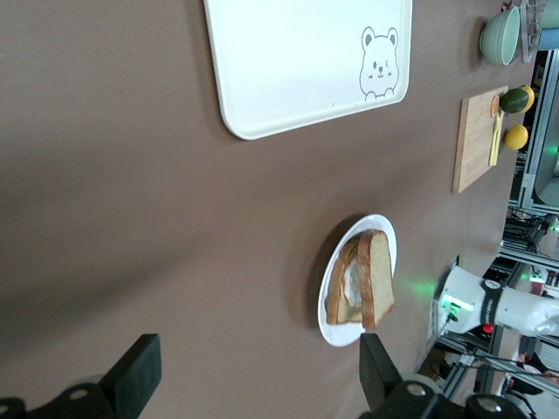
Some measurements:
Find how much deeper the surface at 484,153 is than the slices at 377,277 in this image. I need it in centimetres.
44.3
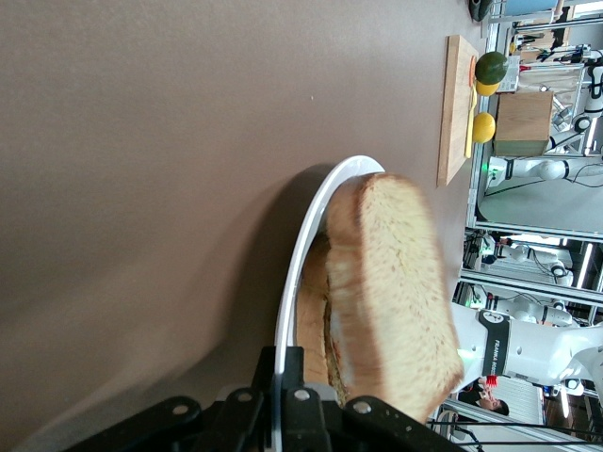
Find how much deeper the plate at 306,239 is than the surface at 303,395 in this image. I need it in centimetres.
3.9
